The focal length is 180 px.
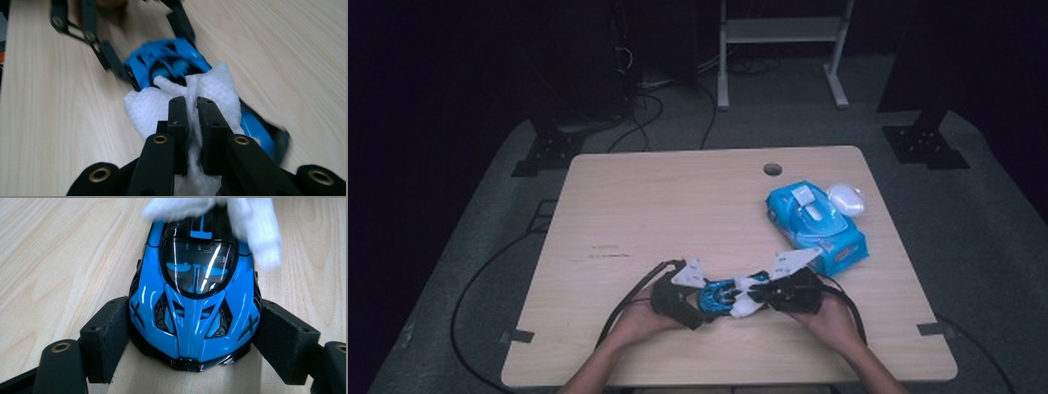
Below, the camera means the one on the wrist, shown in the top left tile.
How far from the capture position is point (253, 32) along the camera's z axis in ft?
0.677

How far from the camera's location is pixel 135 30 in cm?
21.1

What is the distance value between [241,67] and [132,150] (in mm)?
131

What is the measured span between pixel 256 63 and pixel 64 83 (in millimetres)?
193

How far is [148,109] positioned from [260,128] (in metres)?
0.063

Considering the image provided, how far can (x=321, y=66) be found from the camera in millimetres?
178

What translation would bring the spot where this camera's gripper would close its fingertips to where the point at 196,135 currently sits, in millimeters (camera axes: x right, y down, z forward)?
(3, 12, -25)

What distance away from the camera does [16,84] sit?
0.172 metres

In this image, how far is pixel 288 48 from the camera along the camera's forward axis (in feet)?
0.630

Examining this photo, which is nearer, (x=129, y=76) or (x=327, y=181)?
(x=327, y=181)

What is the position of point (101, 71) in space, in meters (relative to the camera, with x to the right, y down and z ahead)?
(-0.072, -0.027, 0.179)

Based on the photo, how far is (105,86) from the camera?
0.556 ft

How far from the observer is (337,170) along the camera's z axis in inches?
5.06

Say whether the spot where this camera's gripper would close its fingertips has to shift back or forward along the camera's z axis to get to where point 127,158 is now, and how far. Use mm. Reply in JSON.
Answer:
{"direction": "forward", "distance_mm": 22}

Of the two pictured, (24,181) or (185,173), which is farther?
(24,181)

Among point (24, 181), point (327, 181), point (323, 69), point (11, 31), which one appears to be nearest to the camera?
point (327, 181)

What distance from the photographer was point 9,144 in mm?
141

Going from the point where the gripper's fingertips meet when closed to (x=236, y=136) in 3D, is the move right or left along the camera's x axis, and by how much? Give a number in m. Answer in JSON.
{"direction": "right", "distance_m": 0.017}

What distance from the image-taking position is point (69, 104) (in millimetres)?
160

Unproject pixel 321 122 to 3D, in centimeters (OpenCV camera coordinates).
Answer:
(12.4, 2.0, 14.8)

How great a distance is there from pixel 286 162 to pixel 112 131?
138mm

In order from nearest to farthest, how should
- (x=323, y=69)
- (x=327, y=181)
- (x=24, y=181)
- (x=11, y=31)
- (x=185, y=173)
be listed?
(x=327, y=181) → (x=185, y=173) → (x=24, y=181) → (x=323, y=69) → (x=11, y=31)

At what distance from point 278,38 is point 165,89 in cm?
16.1

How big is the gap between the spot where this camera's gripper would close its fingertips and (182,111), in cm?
2.9

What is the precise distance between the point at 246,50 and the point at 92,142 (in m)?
0.175

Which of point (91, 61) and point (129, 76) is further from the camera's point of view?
point (91, 61)

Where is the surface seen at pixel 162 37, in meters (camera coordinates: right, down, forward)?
(-0.011, -0.070, 0.204)
